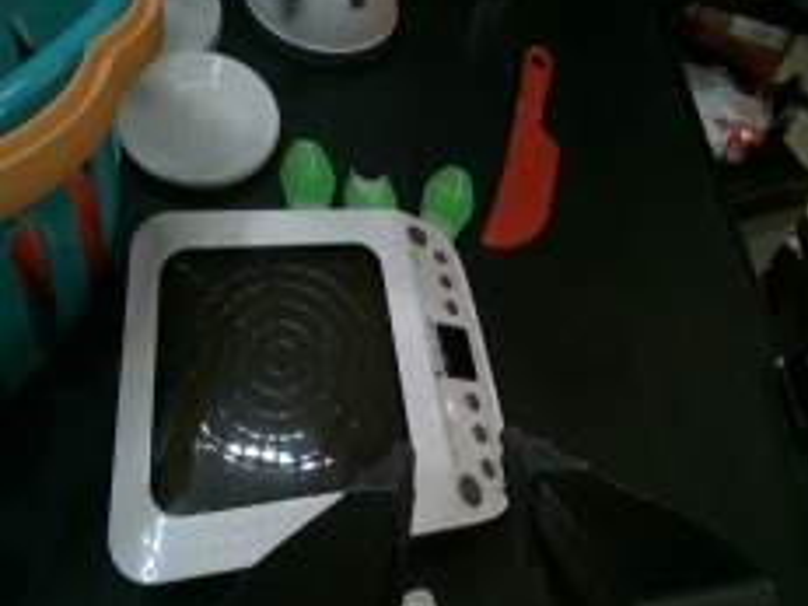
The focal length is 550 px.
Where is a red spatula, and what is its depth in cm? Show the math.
Position in the image: (526, 152)
Endpoints: (507, 145), (558, 156)
Size in pixels = √((558 - 507)² + (156 - 145)²) = 52 px
Physical size ≈ 3.7 cm
Depth = focal length · physical size / size in pixels = 550 · 3.7 / 52 = 39.1 cm
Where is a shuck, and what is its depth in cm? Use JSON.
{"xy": [449, 190], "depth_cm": 33.3}
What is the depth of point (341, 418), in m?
0.242
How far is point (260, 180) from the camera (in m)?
0.325
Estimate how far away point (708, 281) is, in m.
0.372
